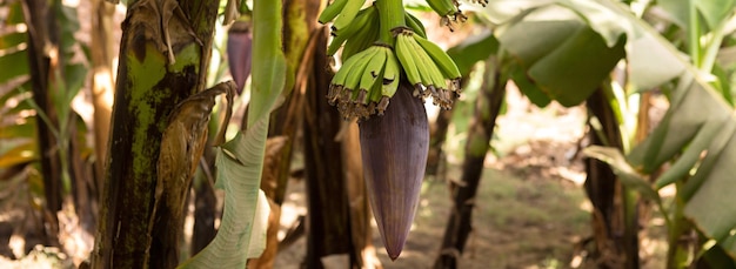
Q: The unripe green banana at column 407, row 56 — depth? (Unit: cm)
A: Approximately 196.5 cm
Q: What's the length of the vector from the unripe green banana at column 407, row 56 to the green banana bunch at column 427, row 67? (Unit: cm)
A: Approximately 3.5 cm
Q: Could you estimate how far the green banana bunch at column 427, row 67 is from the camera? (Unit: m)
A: Approximately 1.977 m
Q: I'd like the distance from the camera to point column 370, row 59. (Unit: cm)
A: Approximately 196.9 cm
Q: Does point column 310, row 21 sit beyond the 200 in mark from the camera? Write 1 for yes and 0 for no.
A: 0
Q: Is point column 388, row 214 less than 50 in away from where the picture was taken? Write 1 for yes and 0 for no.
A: 0
